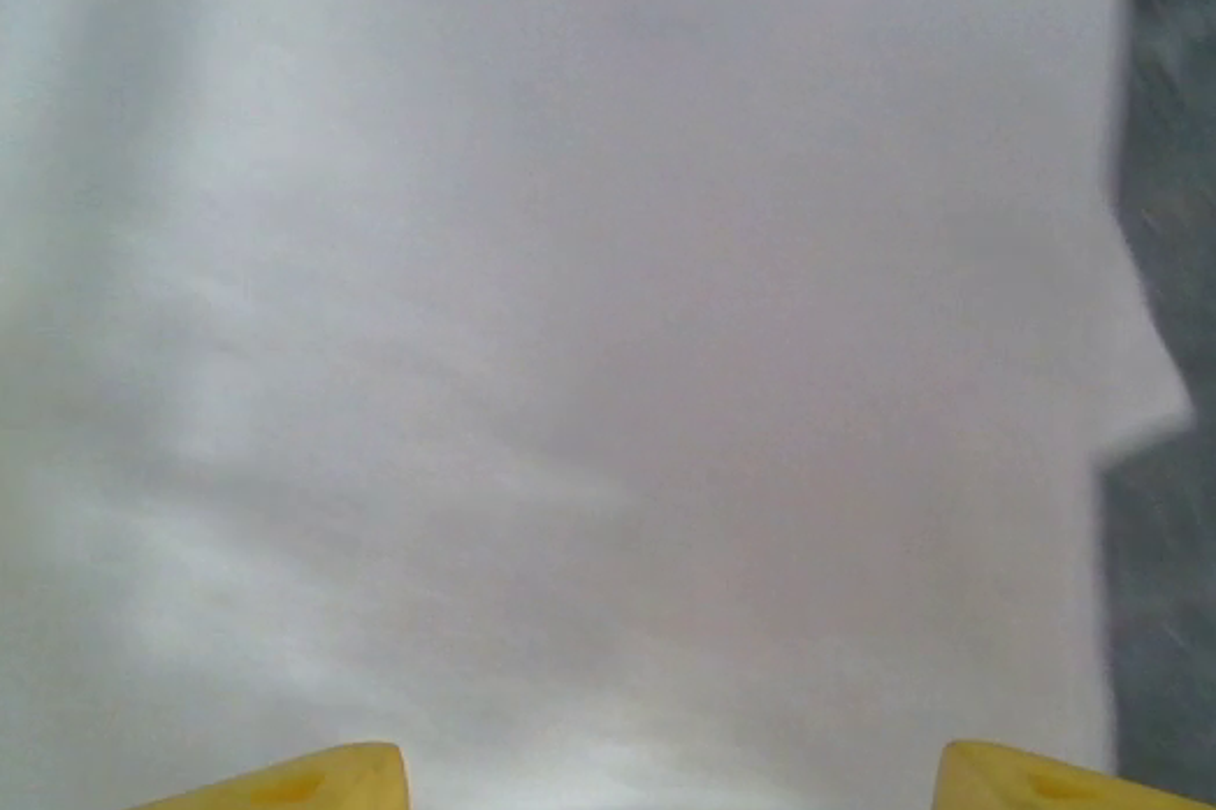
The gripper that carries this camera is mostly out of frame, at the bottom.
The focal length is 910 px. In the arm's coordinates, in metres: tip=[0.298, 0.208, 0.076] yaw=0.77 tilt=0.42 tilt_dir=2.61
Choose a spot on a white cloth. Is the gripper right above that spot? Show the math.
White cloth: at (553, 344)
Going straight down, the gripper lands at: (714, 635)
Gap right in the picture ≈ -0.027 m
Gap up in the picture ≈ 0.048 m
Picture right, in the arm's axes = (cos(yaw), sin(yaw)) = (cos(0.77), sin(0.77)) = (0.718, 0.696)
Picture up, in the arm's axes = (-sin(yaw), cos(yaw)) = (-0.696, 0.718)
Move = gap right × picture right + gap up × picture up = -0.027 × (0.718, 0.696) + 0.048 × (-0.696, 0.718) = (-0.053, 0.016) m
New position = tip + move = (0.298, 0.208) + (-0.053, 0.016) = (0.245, 0.224) m
Length of the move = √((-0.053)² + 0.016²) = 0.055 m
Lined up (within 0.02 m)? 0.055 ≥ 0.02, so no
